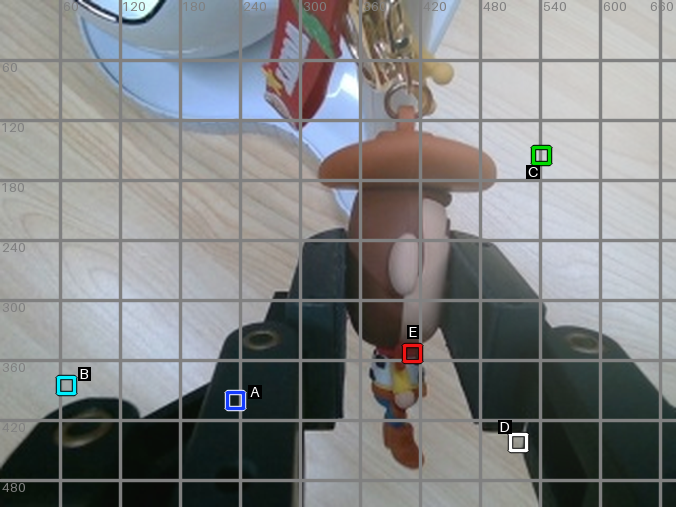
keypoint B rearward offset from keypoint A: 7 inches.
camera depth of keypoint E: 4 inches.
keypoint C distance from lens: 9 inches.
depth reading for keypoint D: 9 inches.
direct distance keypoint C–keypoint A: 9 inches.
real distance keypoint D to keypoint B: 9 inches.
